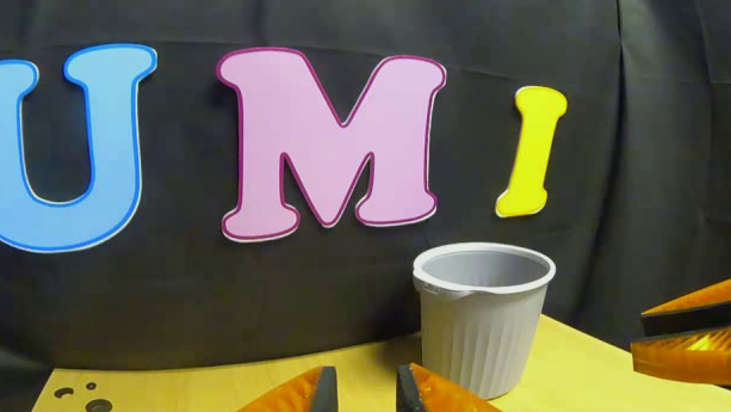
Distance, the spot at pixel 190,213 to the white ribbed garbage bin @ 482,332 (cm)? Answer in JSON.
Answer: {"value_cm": 45.0}
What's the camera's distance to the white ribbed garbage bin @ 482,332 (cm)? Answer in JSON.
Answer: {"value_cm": 48.1}
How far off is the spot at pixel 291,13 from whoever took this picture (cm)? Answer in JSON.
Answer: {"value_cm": 48.1}
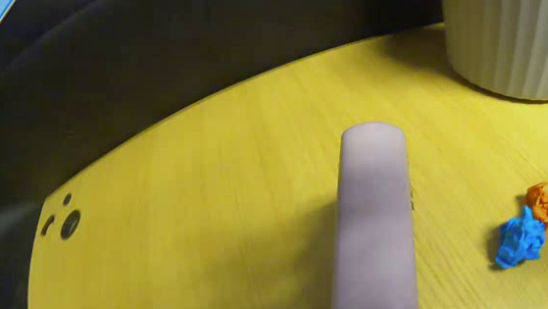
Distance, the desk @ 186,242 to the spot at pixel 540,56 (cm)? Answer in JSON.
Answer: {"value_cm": 36.7}
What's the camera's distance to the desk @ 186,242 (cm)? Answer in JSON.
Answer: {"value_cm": 24.5}
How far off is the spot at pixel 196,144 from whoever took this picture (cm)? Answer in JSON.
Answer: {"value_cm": 33.6}
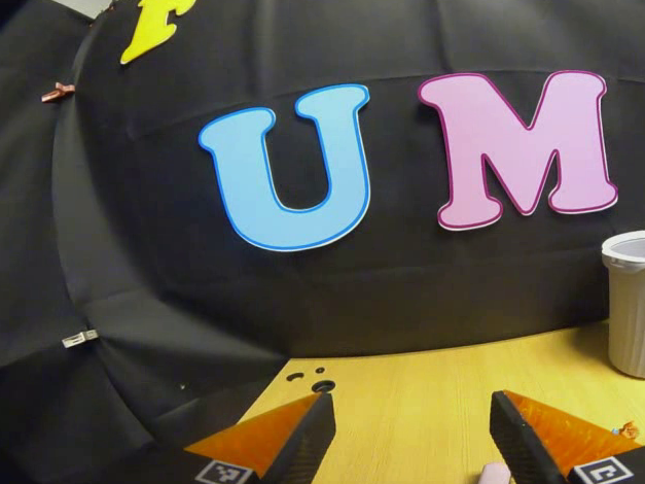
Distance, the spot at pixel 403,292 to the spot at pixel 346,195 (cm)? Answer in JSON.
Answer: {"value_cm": 21.4}
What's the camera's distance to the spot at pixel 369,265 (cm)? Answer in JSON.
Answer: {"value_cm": 54.4}
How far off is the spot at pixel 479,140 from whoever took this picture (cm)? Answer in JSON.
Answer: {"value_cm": 43.4}
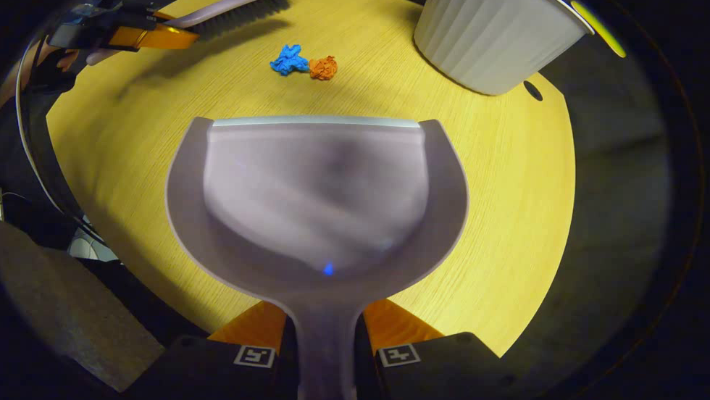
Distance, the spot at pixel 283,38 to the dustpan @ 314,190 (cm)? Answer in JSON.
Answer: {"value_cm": 27.6}
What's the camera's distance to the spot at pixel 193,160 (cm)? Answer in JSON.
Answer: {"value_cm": 14.4}
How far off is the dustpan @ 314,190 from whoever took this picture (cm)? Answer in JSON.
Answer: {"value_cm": 17.3}
